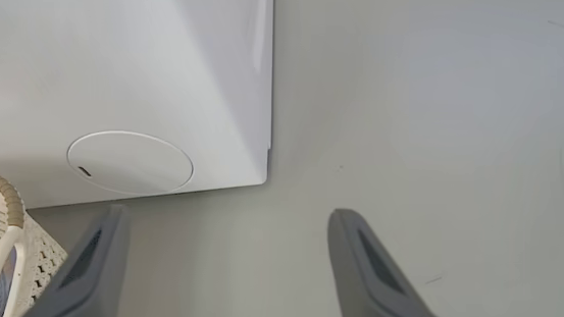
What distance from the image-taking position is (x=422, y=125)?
1.546 feet

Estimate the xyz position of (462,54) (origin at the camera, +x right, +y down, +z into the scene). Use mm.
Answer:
(173, -101, 504)

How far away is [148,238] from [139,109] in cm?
16.5

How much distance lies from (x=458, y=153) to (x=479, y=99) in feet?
0.202

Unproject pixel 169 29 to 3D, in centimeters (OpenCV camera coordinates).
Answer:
(-6.5, -7.7, 28.7)

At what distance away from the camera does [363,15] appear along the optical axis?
1.836 feet

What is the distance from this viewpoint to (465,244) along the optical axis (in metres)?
0.406

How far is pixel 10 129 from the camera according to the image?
37.5cm

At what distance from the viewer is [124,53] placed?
304 millimetres

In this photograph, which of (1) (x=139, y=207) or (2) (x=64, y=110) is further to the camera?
(1) (x=139, y=207)

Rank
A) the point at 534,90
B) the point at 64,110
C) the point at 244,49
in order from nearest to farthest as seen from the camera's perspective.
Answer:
the point at 64,110 < the point at 244,49 < the point at 534,90

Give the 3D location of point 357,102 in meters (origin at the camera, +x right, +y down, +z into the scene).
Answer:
(0.073, -0.055, 0.501)

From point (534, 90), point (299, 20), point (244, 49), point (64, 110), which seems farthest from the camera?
point (299, 20)

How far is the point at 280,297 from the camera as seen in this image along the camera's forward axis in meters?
0.414

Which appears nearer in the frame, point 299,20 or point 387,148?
point 387,148

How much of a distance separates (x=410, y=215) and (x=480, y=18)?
22.8cm

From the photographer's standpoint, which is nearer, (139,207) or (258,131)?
(258,131)

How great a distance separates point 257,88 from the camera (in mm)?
447

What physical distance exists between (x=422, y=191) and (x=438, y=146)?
1.83 inches

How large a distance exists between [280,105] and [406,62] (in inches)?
5.14

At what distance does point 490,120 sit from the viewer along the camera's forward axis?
0.459m

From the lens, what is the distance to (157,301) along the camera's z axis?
43.7 cm

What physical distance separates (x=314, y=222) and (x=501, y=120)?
0.183m
